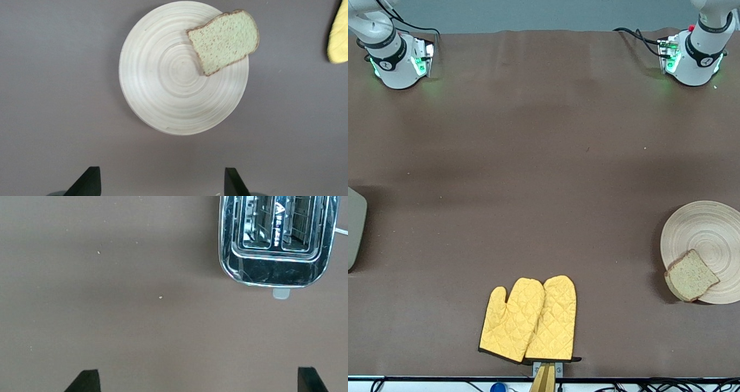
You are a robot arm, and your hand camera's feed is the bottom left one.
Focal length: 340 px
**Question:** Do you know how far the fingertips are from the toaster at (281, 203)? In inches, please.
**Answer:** 12.1 inches

